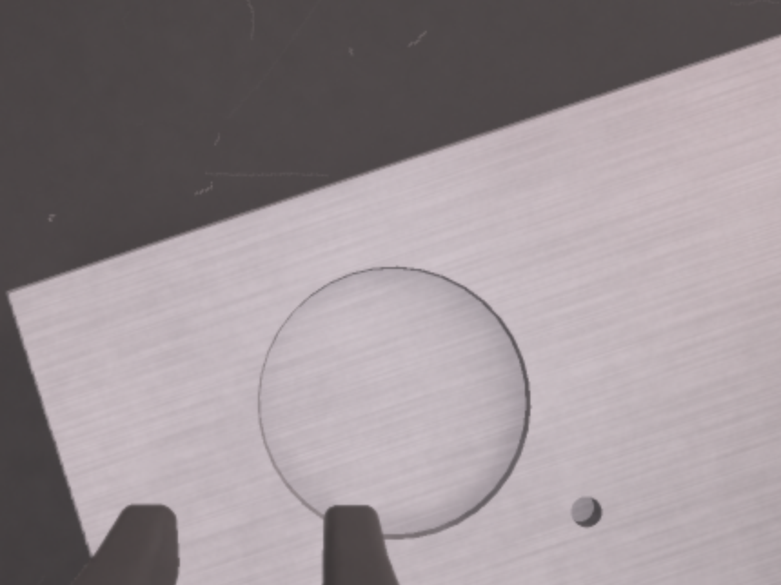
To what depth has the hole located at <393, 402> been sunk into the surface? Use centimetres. 0.4
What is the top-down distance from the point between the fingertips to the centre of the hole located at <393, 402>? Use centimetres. 2.3
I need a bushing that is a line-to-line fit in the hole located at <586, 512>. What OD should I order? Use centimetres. 0.5
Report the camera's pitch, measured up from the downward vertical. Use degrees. 5
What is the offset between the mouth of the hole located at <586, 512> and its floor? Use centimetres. 0.4
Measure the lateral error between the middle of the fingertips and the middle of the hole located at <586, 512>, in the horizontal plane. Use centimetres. 4.7
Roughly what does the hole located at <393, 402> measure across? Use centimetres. 4.1
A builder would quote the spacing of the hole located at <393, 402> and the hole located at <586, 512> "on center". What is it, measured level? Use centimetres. 3.3
